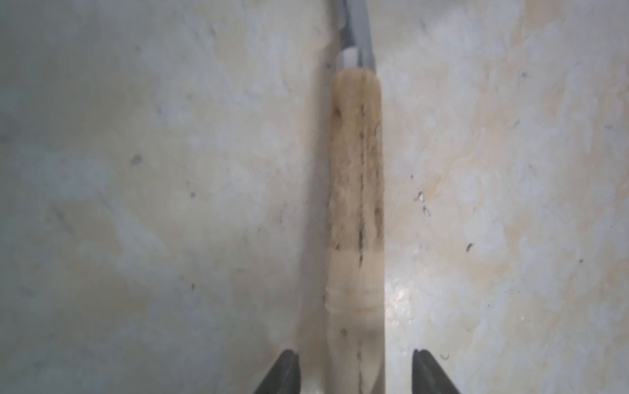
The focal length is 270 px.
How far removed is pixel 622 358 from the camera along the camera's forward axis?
147mm

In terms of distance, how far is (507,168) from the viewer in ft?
0.44

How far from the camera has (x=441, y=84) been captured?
0.13m

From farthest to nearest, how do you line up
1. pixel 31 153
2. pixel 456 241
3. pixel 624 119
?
pixel 624 119, pixel 456 241, pixel 31 153

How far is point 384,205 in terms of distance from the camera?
0.386ft

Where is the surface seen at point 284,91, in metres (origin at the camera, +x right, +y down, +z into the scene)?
(-0.011, -0.039, 0.111)

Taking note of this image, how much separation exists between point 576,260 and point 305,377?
169 mm

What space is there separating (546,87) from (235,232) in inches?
7.22

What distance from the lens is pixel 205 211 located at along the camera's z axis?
0.339 feet

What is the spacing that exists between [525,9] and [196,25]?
170 mm

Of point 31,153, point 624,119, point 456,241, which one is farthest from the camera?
point 624,119

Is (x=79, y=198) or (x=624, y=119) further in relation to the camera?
(x=624, y=119)

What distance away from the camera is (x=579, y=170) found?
0.14 meters

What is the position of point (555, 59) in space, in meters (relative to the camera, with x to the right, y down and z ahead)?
(0.143, -0.077, 0.145)

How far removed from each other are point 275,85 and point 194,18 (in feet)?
0.11

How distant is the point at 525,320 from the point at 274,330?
135 millimetres

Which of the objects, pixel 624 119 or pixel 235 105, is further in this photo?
pixel 624 119

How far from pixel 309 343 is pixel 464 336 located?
0.260 feet

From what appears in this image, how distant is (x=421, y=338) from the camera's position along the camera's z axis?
119 millimetres

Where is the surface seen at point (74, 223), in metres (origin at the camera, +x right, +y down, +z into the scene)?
(-0.075, 0.008, 0.095)

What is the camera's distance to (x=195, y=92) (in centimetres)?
10.5

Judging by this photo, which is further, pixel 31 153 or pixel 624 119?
pixel 624 119

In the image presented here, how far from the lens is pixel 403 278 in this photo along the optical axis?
11.8cm
